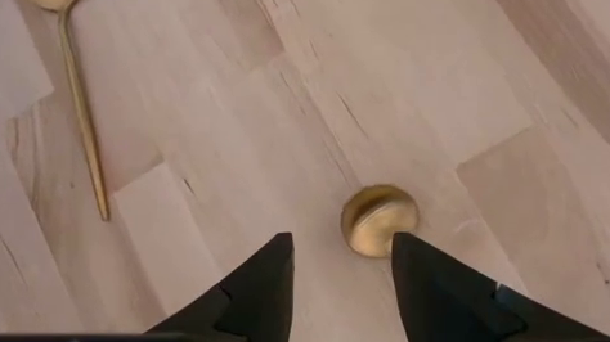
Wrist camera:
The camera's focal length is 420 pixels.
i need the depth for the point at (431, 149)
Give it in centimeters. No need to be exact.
22 centimeters.
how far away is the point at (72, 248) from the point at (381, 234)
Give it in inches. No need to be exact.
7 inches.
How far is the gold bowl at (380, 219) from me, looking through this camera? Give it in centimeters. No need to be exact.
20 centimeters.
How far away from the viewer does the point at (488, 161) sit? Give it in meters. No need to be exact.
0.21 meters.
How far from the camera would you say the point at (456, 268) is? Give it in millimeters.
82 millimeters.
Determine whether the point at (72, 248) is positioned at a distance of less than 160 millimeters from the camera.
No.
